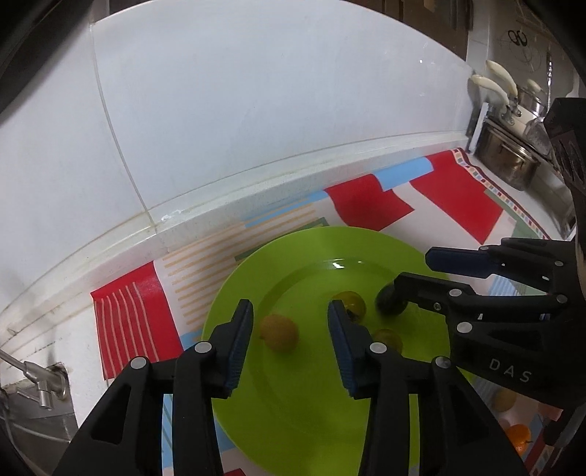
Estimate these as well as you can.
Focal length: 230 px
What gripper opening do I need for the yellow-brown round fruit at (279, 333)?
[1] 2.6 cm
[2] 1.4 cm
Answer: 1
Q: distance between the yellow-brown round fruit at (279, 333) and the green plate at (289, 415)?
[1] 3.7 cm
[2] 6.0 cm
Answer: 2
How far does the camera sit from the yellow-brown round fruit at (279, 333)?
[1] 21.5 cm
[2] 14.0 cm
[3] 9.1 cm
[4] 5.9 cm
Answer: 2
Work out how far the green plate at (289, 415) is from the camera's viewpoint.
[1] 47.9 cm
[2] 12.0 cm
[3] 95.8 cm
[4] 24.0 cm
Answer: 2
